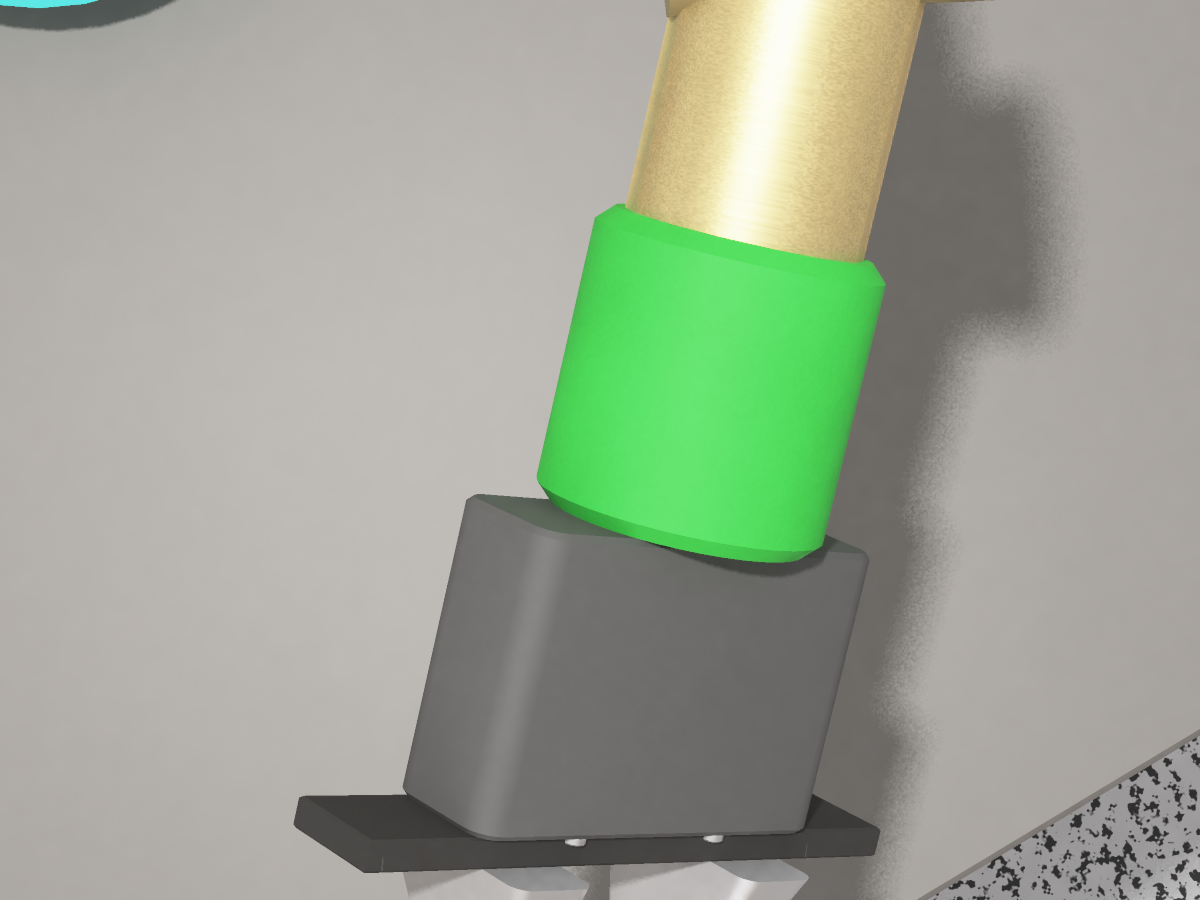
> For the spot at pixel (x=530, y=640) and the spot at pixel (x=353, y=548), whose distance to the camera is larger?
The spot at pixel (x=353, y=548).
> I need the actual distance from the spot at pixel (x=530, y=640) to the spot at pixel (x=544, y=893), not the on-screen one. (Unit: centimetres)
Roughly 4.5 cm in a straight line.
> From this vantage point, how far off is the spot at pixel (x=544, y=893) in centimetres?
I'd say 48.7 cm.
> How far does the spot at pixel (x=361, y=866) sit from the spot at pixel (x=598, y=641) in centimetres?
Approximately 5.7 cm.
